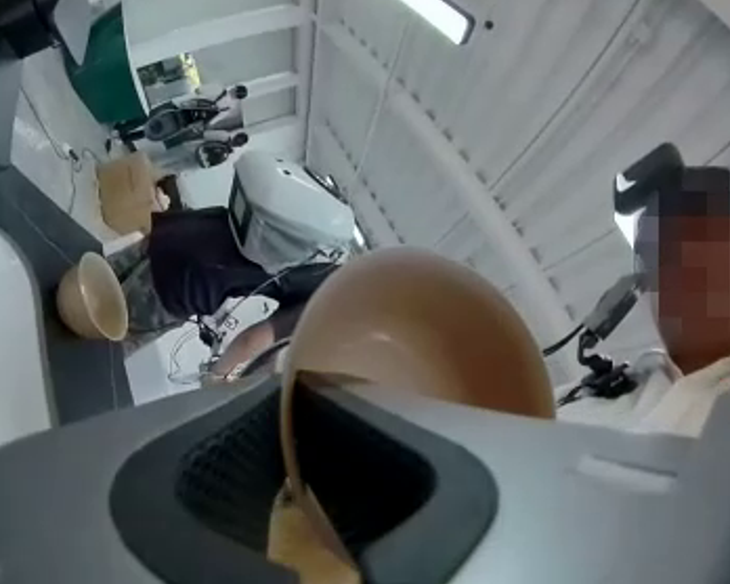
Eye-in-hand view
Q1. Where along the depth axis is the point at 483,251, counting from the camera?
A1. It's about 276.7 cm away.

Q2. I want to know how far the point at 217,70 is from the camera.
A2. About 291.6 cm.

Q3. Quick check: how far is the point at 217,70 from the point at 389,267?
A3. Around 419.5 cm, point to point.

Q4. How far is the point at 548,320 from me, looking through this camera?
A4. The camera is 226.6 cm from the point at 548,320.

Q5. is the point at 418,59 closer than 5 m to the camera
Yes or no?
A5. Yes.

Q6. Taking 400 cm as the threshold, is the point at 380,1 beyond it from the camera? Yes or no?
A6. No.

